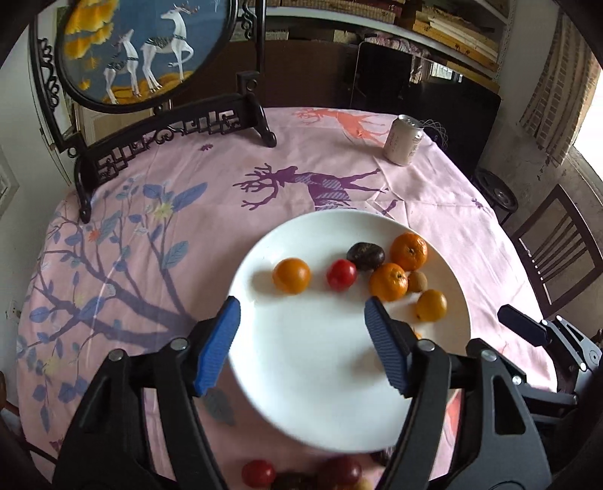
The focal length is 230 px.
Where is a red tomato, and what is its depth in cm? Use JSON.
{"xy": [342, 274], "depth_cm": 22.5}
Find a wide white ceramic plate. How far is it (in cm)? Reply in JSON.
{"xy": [304, 361], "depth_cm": 19.5}
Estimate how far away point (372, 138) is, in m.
0.466
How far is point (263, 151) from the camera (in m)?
0.394
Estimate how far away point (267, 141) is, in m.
0.406
